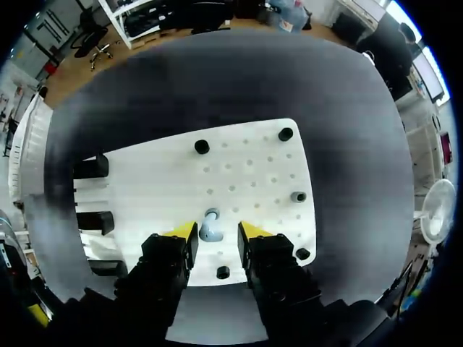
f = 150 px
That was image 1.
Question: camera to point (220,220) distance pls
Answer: Approximately 0.133 m.

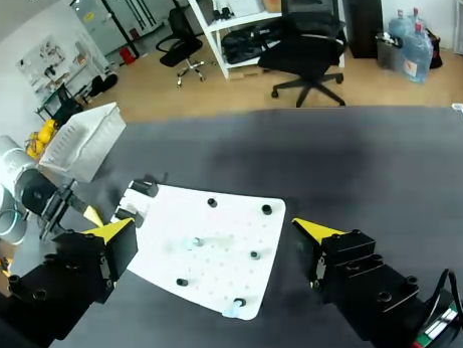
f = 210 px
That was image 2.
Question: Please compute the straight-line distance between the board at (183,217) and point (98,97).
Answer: ~4.299 m

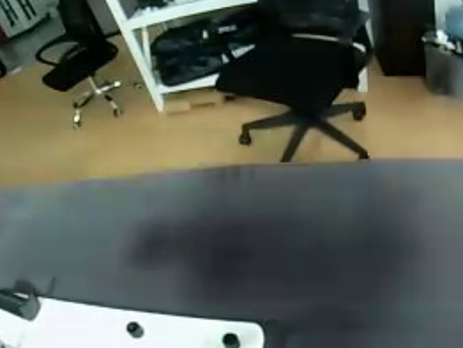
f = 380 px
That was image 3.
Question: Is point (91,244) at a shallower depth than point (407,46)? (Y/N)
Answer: Y

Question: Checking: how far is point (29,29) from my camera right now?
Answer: Maybe 3.776 m.

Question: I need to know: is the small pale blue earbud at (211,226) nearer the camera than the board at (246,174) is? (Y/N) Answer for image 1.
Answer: Y

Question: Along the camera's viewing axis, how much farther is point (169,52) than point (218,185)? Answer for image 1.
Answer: About 0.036 m.

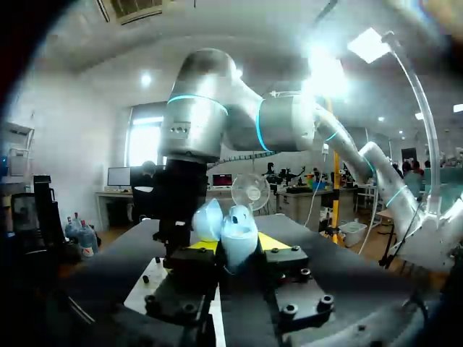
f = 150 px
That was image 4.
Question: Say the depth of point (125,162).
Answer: Point (125,162) sits about 2.535 m away.

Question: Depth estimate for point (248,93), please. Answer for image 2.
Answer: 1.732 m, roughly.

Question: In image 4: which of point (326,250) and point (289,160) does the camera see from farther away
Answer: Point (289,160), I'd say.

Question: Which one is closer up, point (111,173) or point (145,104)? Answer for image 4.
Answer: Point (111,173) is nearer the lens.

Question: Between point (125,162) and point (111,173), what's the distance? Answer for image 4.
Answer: Around 0.474 m, point to point.

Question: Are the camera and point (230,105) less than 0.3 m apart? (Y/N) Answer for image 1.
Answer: Y

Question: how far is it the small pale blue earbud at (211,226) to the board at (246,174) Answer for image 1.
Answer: About 0.059 m.

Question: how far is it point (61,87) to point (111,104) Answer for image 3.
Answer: Somewhere around 0.353 m.

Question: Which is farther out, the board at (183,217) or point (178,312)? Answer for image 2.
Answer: The board at (183,217).

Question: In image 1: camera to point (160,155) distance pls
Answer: Somewhere near 0.143 m.

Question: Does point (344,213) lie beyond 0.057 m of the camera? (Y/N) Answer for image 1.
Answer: Y

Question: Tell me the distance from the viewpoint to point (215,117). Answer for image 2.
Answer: Its depth is about 0.439 m.

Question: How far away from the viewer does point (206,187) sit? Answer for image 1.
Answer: Maybe 0.138 m.

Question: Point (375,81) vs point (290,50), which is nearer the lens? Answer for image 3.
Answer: Looks like point (290,50).

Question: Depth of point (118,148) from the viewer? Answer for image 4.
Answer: Estimated at 2.478 m.

